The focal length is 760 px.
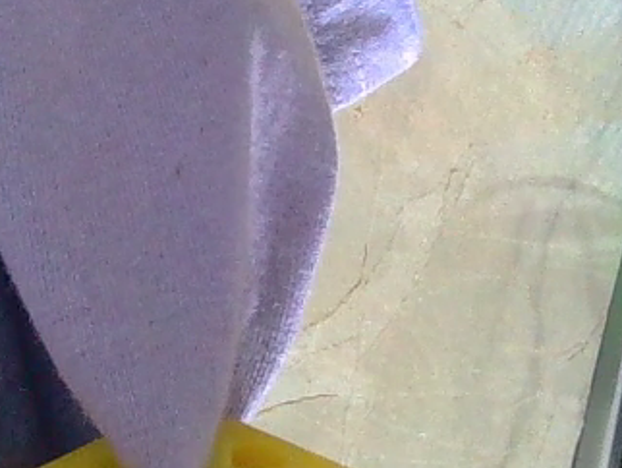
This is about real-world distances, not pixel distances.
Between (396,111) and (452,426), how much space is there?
86mm

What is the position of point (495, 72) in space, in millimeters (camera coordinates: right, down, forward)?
(60, -53, 259)

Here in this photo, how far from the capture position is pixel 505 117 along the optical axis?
26.0 cm

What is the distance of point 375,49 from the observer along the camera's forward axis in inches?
6.86

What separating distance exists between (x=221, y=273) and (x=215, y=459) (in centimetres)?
2.3

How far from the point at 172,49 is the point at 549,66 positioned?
0.706 feet

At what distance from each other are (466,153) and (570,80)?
0.088 m

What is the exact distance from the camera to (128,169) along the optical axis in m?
0.097

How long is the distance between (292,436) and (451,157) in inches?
3.99

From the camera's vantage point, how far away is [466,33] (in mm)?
249

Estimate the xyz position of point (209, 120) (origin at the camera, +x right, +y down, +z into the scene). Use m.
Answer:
(-0.014, -0.016, 0.104)

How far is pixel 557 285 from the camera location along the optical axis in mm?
271

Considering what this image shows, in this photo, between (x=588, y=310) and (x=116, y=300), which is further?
(x=588, y=310)

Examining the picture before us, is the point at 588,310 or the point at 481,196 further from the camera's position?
the point at 588,310

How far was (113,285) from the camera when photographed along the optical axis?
8.9cm

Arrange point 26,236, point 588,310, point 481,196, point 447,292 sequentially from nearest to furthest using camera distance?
1. point 26,236
2. point 447,292
3. point 481,196
4. point 588,310

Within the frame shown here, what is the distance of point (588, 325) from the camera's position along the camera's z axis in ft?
0.933

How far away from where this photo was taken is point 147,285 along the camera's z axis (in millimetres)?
91

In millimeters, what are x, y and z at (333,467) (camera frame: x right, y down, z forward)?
(2, 24, 81)

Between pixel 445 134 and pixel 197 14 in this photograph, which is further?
pixel 445 134

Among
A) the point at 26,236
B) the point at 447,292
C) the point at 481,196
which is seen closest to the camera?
the point at 26,236

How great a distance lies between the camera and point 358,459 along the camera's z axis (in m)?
0.186

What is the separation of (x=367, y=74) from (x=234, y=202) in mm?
84
